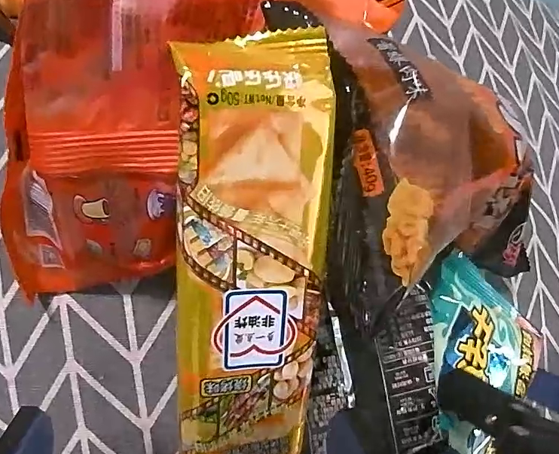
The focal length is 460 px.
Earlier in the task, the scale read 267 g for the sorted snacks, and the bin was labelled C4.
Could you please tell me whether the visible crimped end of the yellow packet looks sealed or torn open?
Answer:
The visible crimped end of the yellow packet looks sealed.
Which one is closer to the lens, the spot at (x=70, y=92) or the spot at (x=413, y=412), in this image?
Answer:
spot at (x=70, y=92)
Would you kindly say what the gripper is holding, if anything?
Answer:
Nothing that can be seen
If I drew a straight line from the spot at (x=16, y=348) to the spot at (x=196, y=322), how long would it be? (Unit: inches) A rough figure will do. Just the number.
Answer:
4
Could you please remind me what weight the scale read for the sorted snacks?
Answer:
The scale read 267 g for the sorted snacks.
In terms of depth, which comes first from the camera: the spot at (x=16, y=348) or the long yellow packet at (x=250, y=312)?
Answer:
long yellow packet at (x=250, y=312)
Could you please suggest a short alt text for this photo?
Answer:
Colourful snack packets on a patterned grey cloth
